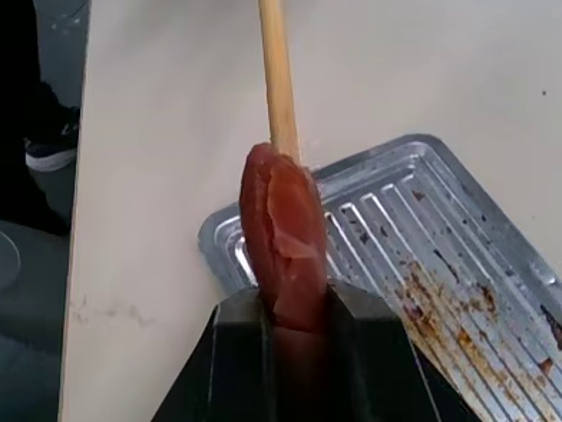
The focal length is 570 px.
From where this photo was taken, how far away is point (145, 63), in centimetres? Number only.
36.8

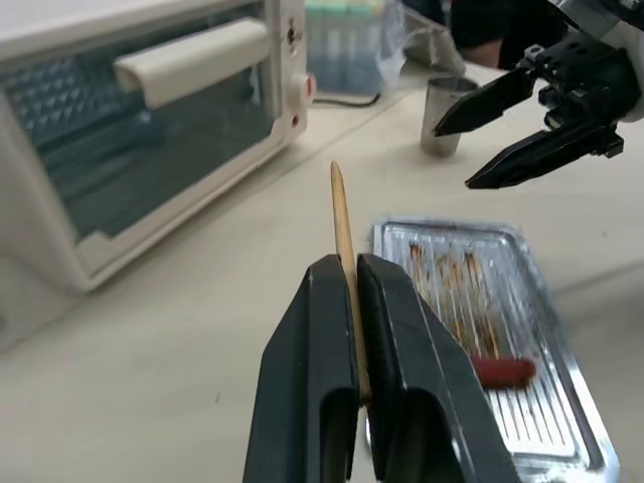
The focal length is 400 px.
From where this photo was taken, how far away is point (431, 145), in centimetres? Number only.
49.2

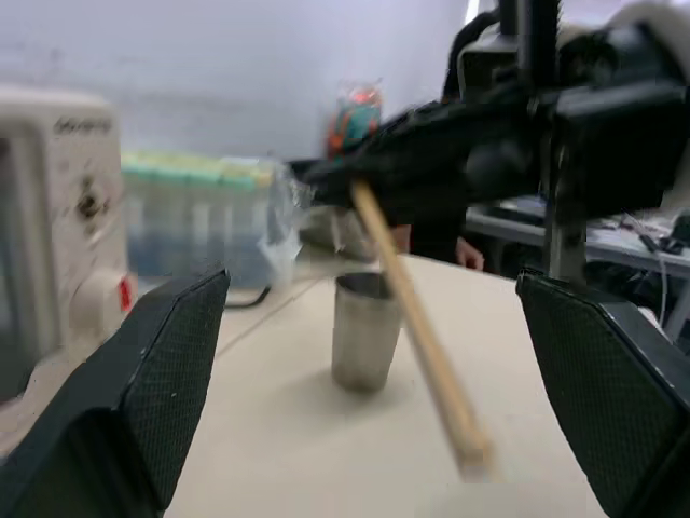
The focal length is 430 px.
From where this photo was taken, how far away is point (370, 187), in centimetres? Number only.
13.6

